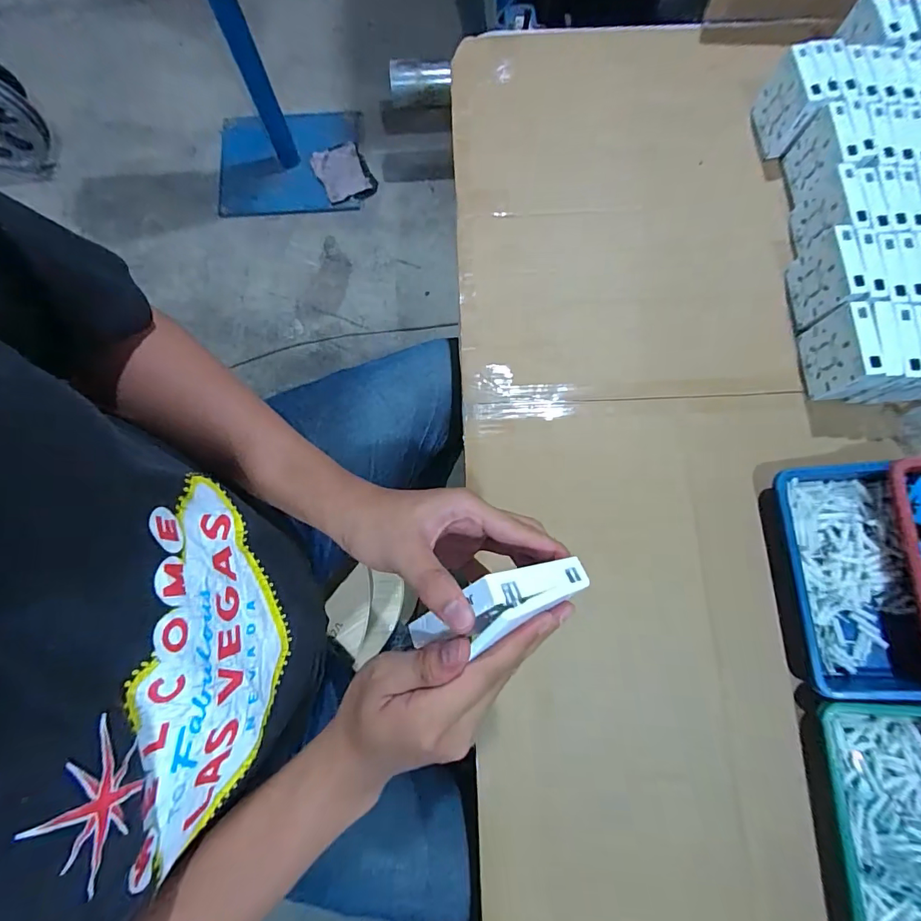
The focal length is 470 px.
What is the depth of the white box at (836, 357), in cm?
53.3
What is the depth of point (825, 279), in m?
0.550
